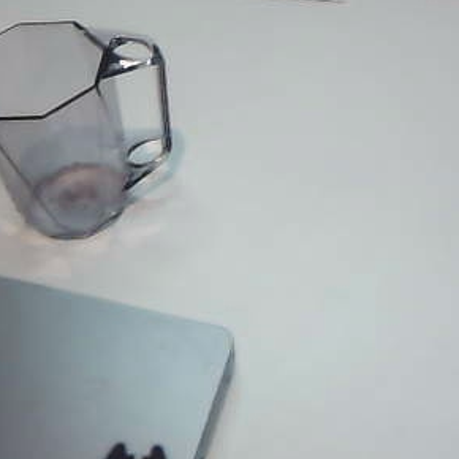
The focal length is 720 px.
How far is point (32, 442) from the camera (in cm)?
32.0
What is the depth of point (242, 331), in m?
0.37
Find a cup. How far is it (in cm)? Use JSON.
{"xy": [37, 86], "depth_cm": 40.9}
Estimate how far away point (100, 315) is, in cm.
35.9
